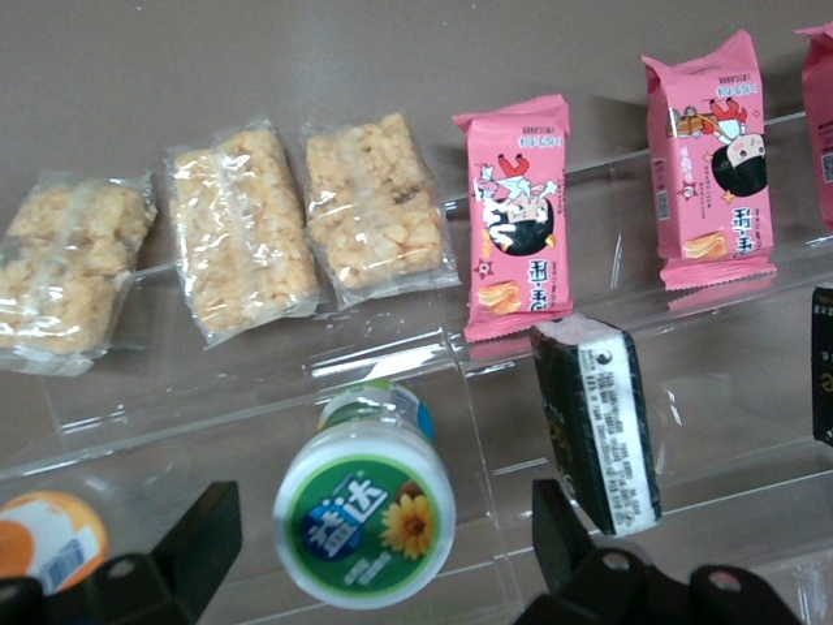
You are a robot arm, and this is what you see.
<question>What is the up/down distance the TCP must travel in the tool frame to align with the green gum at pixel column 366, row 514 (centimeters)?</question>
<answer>down 0.6</answer>
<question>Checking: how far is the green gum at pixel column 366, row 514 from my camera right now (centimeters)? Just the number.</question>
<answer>14.8</answer>
